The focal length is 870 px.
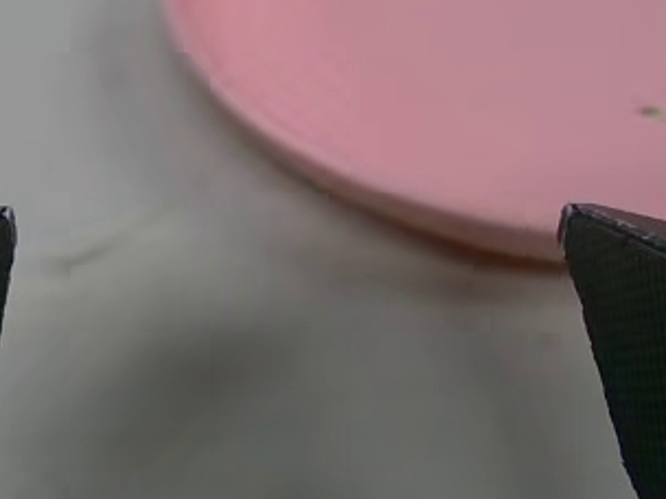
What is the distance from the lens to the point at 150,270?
0.540ft

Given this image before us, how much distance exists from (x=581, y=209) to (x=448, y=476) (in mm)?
48

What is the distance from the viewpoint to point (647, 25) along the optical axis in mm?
198

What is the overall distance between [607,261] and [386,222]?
0.241 ft

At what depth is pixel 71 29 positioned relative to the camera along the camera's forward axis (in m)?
0.217

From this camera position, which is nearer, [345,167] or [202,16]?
[345,167]

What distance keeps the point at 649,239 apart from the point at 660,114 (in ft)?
0.319

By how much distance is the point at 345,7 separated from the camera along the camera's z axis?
20.8 cm

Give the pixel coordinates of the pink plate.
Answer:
(564, 7)

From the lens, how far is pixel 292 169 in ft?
0.590

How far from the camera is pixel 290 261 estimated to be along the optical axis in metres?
0.165

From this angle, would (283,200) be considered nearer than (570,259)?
No

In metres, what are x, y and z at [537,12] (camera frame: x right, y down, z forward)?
(0.047, -0.055, 0.204)

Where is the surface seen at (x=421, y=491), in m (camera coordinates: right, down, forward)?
(0.012, 0.035, 0.131)

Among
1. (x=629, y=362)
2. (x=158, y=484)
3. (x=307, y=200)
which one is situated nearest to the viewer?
(x=629, y=362)

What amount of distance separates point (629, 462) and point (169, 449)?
7.0cm

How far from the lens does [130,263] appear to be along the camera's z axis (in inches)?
6.53

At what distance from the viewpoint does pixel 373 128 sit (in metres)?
0.179
